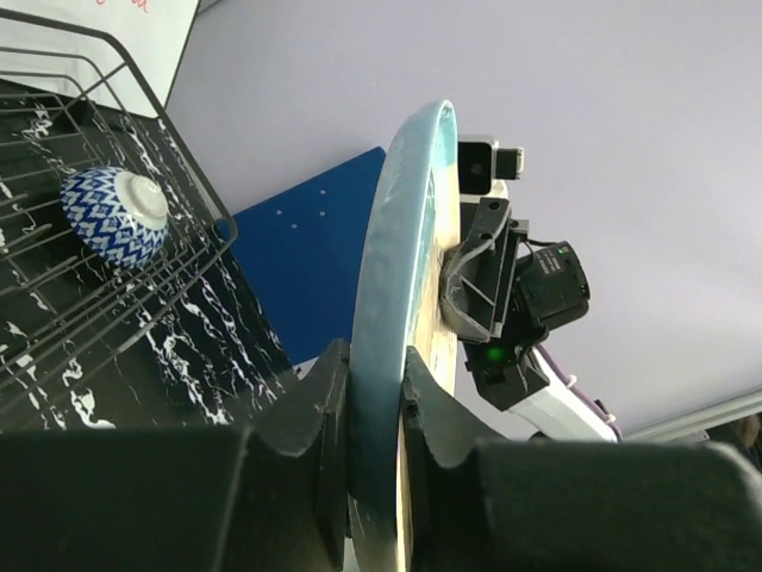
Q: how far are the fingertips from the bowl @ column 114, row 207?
420mm.

